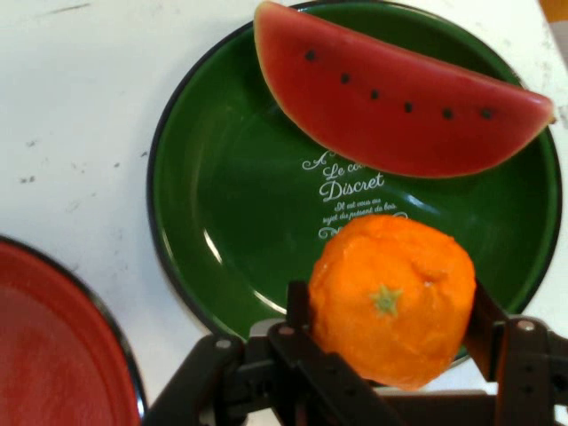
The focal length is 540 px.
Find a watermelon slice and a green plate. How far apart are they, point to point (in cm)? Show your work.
Watermelon slice: at (399, 106), depth ≈ 27.3 cm
Green plate: at (239, 222), depth ≈ 31.4 cm
Offset in the image plane ≈ 10.4 cm
Depth offset = 31.4 − 27.3 = 4.1 cm
Straight-line distance = √(offset in the image plane² + depth offset²) = √(10.4² + 4.1²) = 11.2 cm
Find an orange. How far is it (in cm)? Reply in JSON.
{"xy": [392, 300], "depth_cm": 15.3}
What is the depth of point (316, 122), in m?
0.30
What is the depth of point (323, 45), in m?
0.26
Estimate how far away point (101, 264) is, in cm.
31.2
